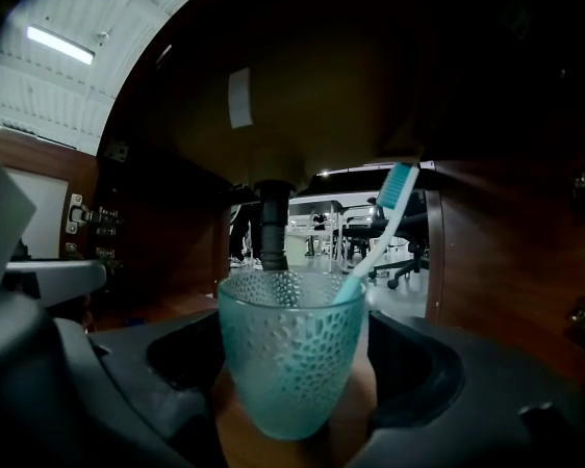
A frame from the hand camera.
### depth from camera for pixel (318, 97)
I'd say 11.8 cm.

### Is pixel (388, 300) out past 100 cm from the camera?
No.

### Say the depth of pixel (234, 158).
Maybe 20.7 cm.

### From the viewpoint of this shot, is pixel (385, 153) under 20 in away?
Yes.

